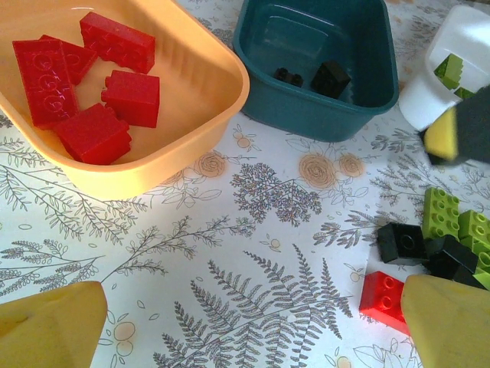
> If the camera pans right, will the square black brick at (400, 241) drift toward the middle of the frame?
yes
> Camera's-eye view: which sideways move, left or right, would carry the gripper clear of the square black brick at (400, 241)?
left
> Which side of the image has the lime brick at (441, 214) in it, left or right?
right
